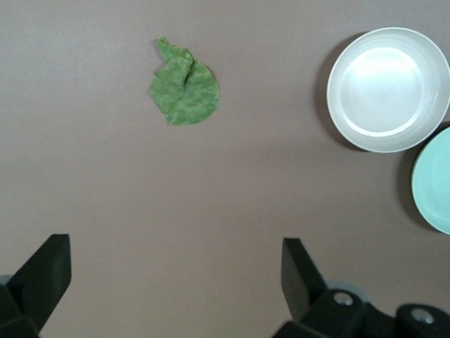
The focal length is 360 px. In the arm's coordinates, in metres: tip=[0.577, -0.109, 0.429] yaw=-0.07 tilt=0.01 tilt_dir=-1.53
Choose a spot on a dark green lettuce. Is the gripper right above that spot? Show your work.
Dark green lettuce: pixel (185, 85)
Spot straight below the gripper: (193, 130)
Gap right in the picture ~ -0.012 m
Gap up in the picture ~ 0.073 m
Picture right, in the arm's axes = (cos(yaw), sin(yaw)) = (cos(-0.07), sin(-0.07)) = (0.998, -0.070)
Picture up, in the arm's axes = (-sin(yaw), cos(yaw)) = (0.070, 0.998)
Move = gap right * picture right + gap up * picture up = -0.012 * (0.998, -0.070) + 0.073 * (0.070, 0.998) = (-0.007, 0.074) m
Target = tip + move = (0.577, -0.109) + (-0.007, 0.074) = (0.570, -0.035) m
Distance to move = sqrt((-0.007)**2 + 0.074**2) = 0.074 m
Lined up (within 0.02 m)? 0.074 >= 0.02, so no
